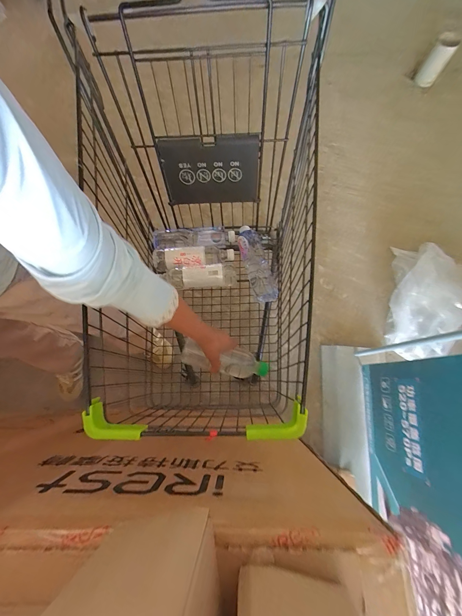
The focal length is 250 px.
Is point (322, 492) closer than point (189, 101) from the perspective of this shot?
Yes

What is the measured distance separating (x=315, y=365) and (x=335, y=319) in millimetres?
213

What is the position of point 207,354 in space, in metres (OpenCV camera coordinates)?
(-0.047, 0.092, 0.490)

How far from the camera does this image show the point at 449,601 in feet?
1.730

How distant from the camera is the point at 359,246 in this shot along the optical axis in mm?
1153

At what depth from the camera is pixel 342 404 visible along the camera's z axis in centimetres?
97.1

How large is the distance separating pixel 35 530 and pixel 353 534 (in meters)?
0.337

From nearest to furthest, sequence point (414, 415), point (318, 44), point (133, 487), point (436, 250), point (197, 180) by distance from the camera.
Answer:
point (133, 487)
point (318, 44)
point (197, 180)
point (414, 415)
point (436, 250)

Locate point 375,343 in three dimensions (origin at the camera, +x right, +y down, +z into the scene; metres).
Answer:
(0.610, 0.150, 1.054)

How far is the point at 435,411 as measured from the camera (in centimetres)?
63.0

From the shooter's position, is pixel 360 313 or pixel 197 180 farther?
pixel 360 313

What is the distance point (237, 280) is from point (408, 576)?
59.7 cm

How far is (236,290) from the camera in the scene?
69.8cm

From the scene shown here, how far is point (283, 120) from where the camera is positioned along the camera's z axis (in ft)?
1.749

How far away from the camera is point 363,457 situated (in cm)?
87.0

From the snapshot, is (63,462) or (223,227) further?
(223,227)

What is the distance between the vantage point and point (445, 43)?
1470 millimetres

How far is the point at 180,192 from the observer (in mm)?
632

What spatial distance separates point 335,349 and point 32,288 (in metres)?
0.981

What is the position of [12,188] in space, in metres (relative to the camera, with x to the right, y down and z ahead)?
(-0.142, -0.078, 0.162)

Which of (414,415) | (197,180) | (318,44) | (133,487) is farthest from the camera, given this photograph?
(414,415)

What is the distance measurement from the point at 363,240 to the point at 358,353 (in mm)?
540

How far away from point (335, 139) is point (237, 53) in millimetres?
1156
